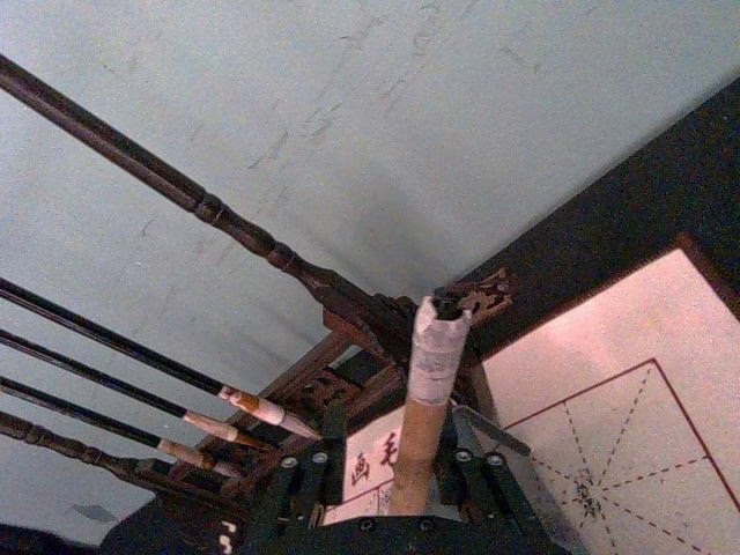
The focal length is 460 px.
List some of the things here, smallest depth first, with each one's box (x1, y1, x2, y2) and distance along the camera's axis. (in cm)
white calligraphy practice sheet: [325, 249, 740, 555], 22.2 cm
calligraphy brush: [0, 278, 320, 439], 28.5 cm

